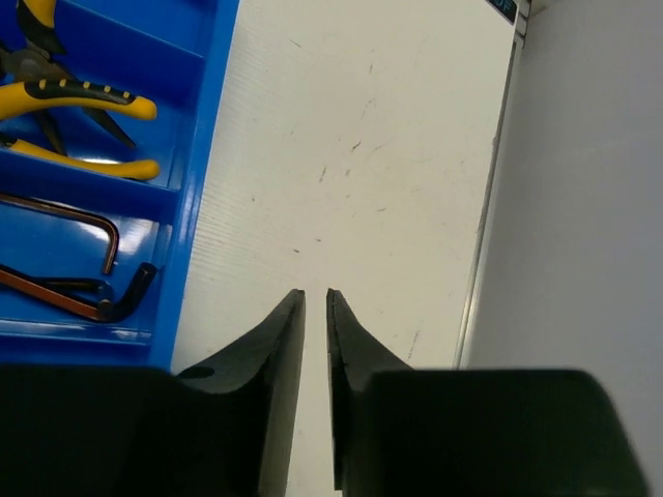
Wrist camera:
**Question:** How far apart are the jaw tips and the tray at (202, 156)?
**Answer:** The gap from the gripper tips to the tray at (202, 156) is around 10 centimetres.

